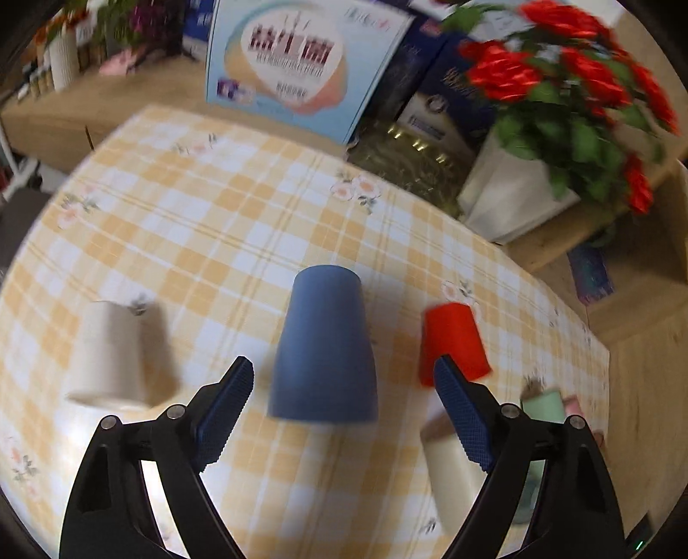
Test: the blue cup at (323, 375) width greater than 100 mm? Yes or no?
no
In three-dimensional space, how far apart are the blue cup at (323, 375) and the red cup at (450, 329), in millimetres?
My estimate is 124 mm.
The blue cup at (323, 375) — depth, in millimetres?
Its depth is about 139 mm.
